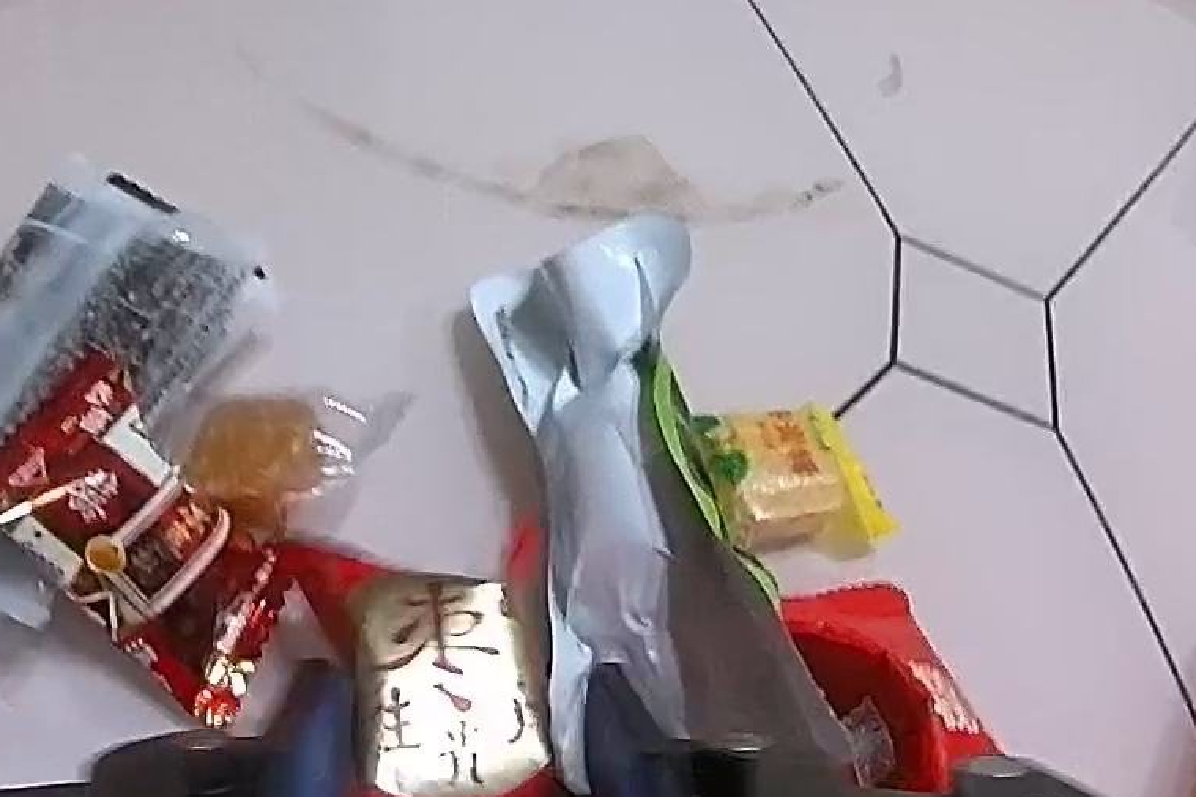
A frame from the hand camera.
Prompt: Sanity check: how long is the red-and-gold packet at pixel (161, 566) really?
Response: 5.2 cm

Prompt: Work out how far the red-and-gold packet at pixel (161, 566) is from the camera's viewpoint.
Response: 17.1 cm

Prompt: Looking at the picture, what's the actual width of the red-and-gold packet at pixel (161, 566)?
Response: 2.5 cm

